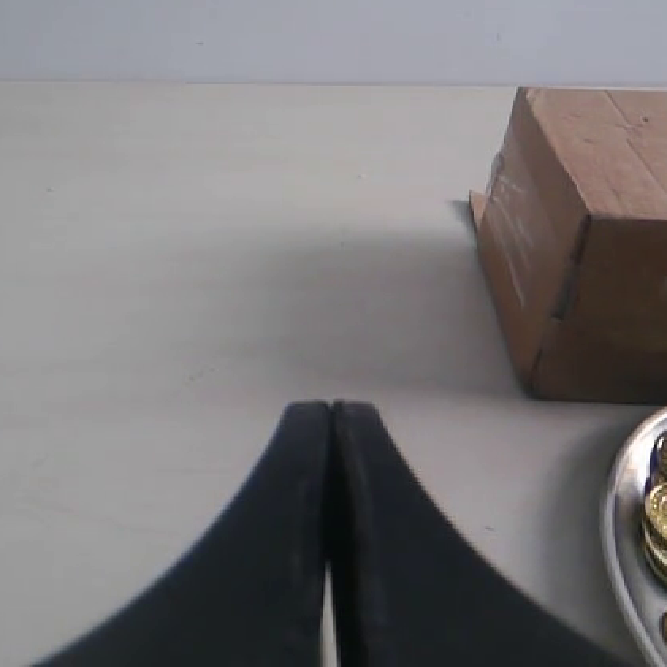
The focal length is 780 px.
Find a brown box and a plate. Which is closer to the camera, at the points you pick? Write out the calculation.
Brown box: pixel (658, 227), depth: about 31.7 cm
Plate: pixel (644, 602), depth: about 28.7 cm
Compare the depths: 28.7 < 31.7
Closer to the camera: plate
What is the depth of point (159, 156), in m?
0.560
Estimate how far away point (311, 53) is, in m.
0.668
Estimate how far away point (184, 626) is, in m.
0.063
